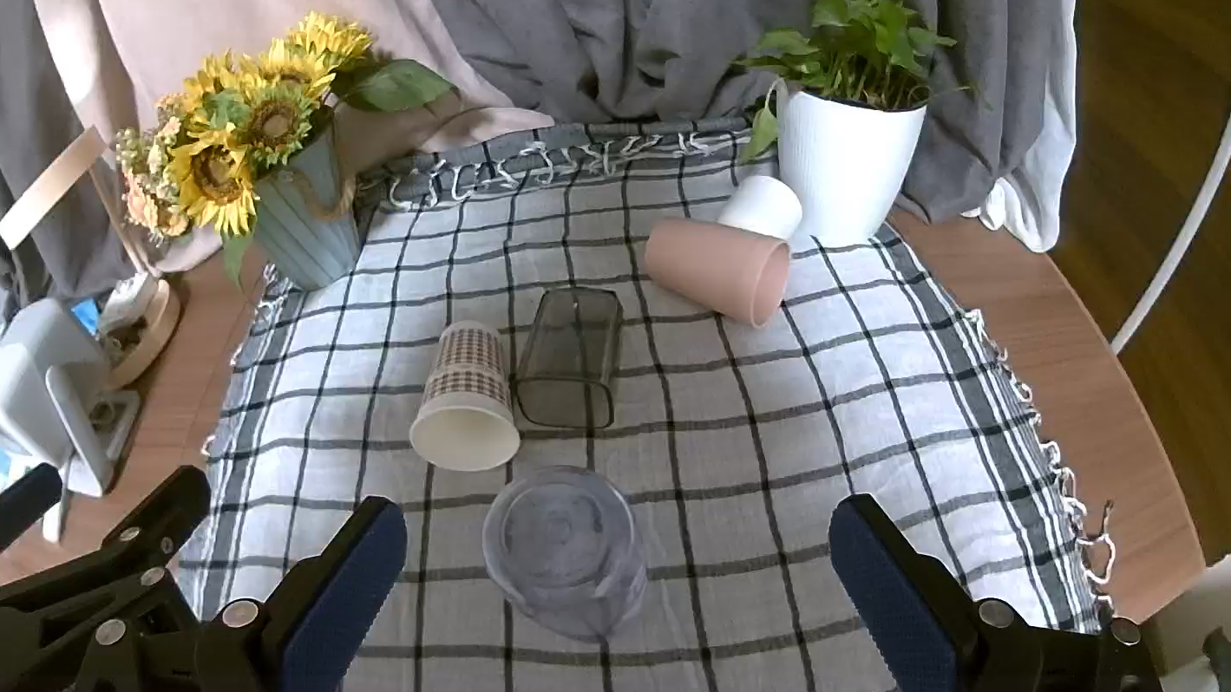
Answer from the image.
If the sunflower vase and the white cup at 762,205 traded places in a tray, with the sunflower vase moving to where the white cup at 762,205 is, which way in the image would the sunflower vase move, left or right?
right
If I drag the white cup at 762,205 straight away from the sunflower vase, which way does it move in the image, left or right?
right
Pulling a blind down over this picture from the top, which disappears first: the patterned paper cup at 467,400 or the pink cup at 718,270?
the pink cup
